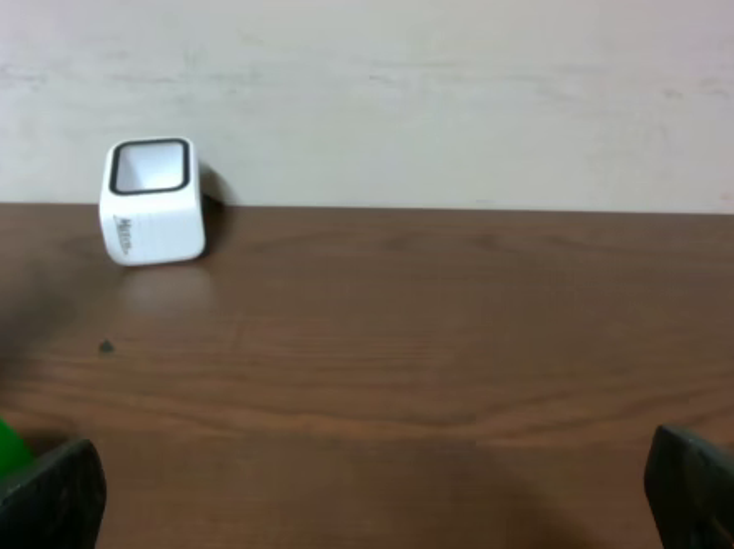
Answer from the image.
Which side edge of the image, left or right, would the white barcode scanner reach if pushed sideways along the longest route out?
1: left
2: right
=> 2
Imagine wiping the image blank with a sideways stroke beginning at the left border. Does the white barcode scanner vanish ahead of the centre point?
1: no
2: yes
=> 2
